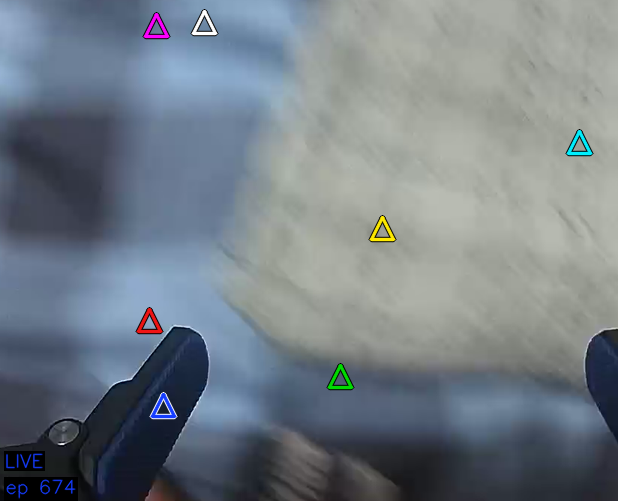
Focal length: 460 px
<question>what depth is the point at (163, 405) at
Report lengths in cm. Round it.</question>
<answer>9</answer>
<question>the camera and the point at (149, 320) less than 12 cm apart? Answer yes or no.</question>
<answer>No.</answer>
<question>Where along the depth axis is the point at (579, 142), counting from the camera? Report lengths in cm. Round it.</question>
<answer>18</answer>
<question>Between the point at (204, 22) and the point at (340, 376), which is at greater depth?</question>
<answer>point at (204, 22)</answer>
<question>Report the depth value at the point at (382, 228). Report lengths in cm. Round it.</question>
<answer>17</answer>
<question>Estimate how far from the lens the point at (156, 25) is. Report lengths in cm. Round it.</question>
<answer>20</answer>
